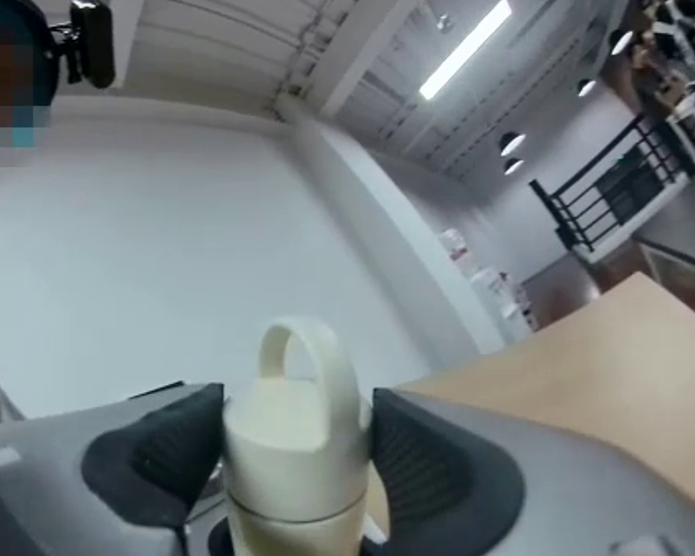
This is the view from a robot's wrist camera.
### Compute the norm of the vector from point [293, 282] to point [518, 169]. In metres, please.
5.926 metres

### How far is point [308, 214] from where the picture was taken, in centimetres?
143.1 centimetres

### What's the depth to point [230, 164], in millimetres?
1222 millimetres

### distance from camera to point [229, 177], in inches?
45.6 inches

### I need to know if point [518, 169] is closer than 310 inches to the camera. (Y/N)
Y

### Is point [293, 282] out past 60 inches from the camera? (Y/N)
N

